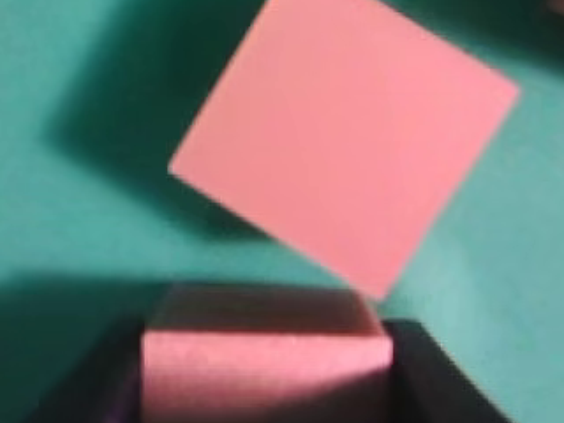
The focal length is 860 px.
<question>Is the distance from the camera to the point at <436, 212> greater than the distance to the point at <522, 200>?</question>
<answer>No.</answer>
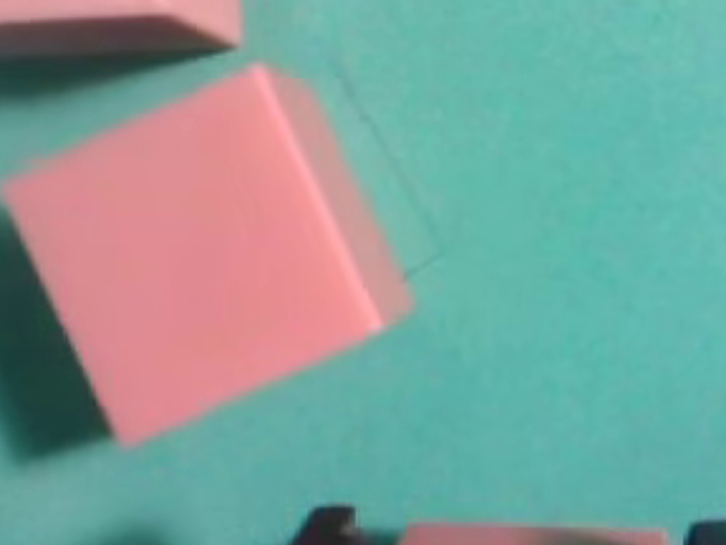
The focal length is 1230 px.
<question>Is the distance from the camera to the point at <278, 296> greater than the distance to the point at <228, 543>?</question>
<answer>No.</answer>
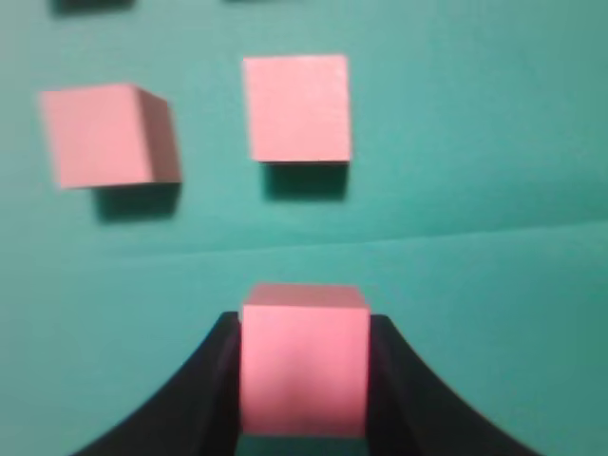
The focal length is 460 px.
<question>Is the distance from the camera to the green table at <474, 189> greater than the distance to the pinkish-red cube at <305, 357>?</question>
<answer>Yes.</answer>
